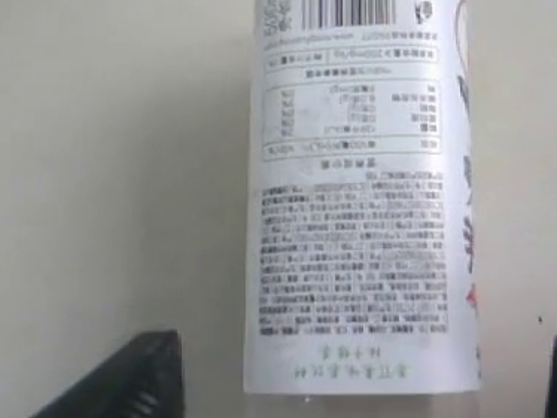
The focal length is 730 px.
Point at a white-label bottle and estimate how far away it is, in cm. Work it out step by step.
Location: (362, 356)
Endpoints: (247, 253), (472, 253)
Span in the image = 472 - 247 = 225 px
Actual span ≈ 5.8 cm
Depth = focal length · actual span / span in the image = 730 · 5.8 / 225 = 18.8 cm
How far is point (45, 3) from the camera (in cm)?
27.1
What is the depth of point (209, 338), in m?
0.240
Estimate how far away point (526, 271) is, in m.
0.238
